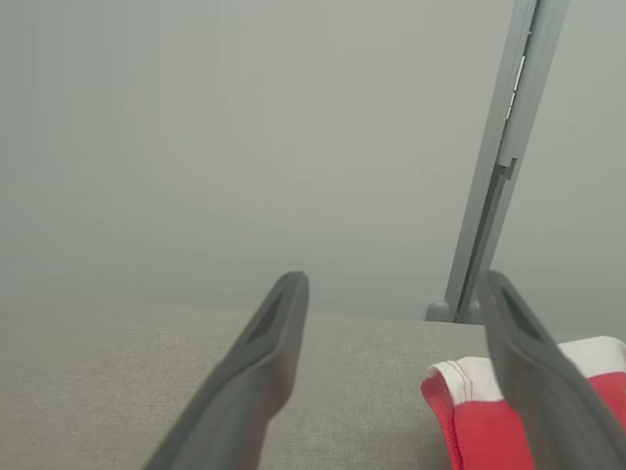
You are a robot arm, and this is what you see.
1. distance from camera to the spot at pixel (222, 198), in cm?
65.2 cm
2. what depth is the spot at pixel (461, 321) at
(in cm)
72.4 cm
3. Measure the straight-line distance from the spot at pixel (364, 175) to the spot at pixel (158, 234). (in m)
0.313 m
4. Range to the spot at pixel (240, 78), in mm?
593 mm
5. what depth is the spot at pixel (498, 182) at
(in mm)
633 mm
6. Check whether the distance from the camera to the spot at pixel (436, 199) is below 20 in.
No
